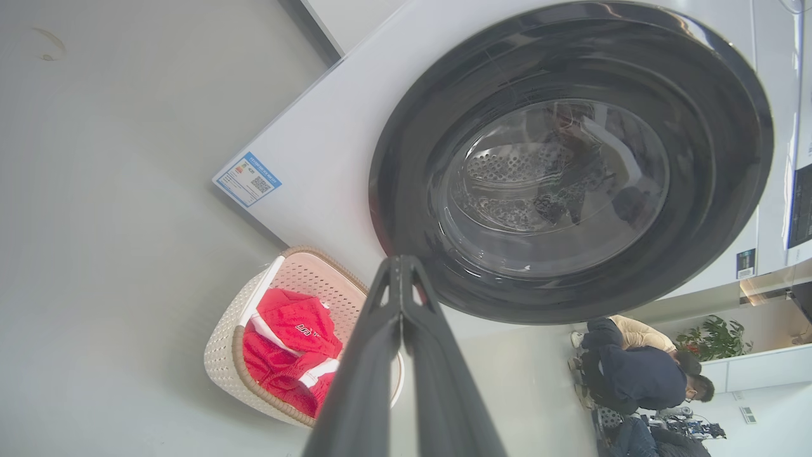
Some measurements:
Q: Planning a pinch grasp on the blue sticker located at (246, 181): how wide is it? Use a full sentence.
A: The width across the blue sticker located at (246, 181) works out to 2.6 in.
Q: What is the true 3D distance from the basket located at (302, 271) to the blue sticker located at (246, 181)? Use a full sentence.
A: The real-world distance between the basket located at (302, 271) and the blue sticker located at (246, 181) is approximately 7.2 in.
